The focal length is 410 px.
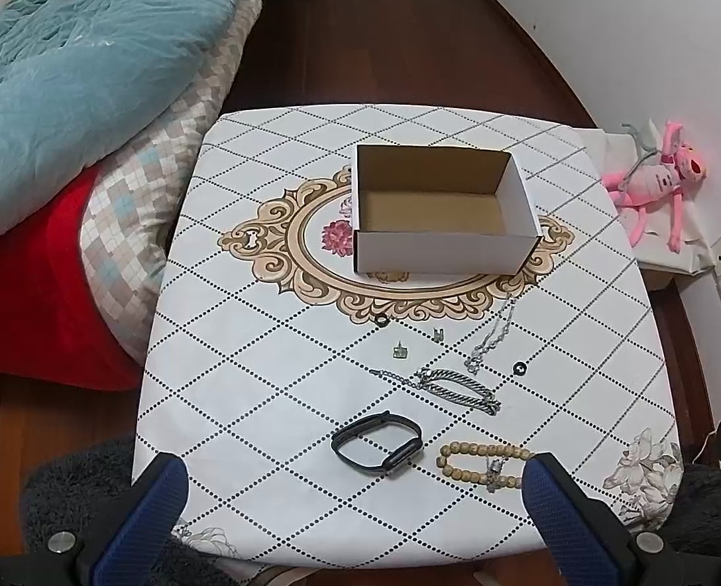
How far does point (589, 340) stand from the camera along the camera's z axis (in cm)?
37.4

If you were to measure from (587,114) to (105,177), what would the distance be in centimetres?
139.0

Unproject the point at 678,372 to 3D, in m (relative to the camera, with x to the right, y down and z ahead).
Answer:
(0.818, 0.175, 0.792)

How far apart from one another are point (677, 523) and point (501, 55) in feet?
5.693

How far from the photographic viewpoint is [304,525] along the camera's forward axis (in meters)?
0.291

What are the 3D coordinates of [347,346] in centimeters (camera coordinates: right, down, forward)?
(-1.2, 4.8, 36.8)

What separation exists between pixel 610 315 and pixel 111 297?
56.4cm

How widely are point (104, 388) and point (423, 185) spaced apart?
0.557 m

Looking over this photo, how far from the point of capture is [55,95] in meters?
0.348

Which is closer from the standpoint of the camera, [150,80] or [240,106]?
[150,80]

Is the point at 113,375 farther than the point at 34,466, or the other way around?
the point at 34,466

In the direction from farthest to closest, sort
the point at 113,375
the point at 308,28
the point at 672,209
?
the point at 308,28 > the point at 672,209 > the point at 113,375

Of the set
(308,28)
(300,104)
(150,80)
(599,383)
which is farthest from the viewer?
(308,28)

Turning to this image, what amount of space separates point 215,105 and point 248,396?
0.497 metres

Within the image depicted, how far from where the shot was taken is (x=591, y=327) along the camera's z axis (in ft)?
1.252

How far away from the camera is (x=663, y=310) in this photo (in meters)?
0.863

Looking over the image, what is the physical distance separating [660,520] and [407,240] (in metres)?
0.401

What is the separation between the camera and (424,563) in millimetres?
282

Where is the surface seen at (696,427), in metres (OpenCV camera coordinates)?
(0.835, 0.299, 0.707)

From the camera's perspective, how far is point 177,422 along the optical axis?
0.328 m

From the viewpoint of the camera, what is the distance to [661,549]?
55 millimetres

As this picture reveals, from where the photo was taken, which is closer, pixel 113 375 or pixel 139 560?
pixel 139 560

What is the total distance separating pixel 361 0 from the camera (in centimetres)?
169.7
